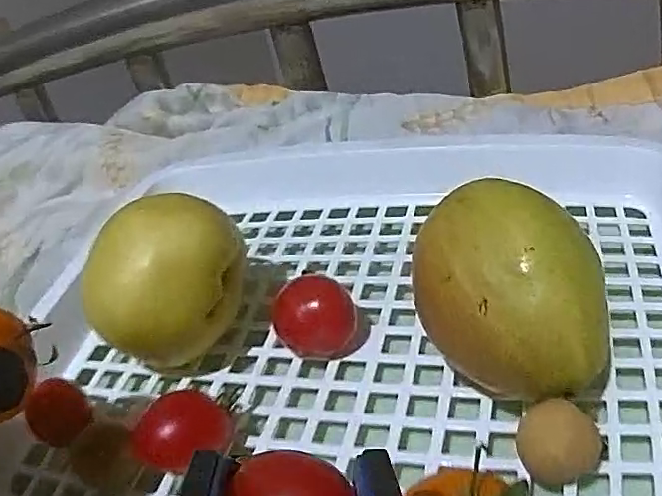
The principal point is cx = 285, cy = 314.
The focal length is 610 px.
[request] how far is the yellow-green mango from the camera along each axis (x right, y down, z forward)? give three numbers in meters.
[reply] (0.068, -0.004, 0.176)
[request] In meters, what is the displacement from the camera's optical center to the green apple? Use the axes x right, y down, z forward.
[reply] (-0.044, -0.012, 0.226)
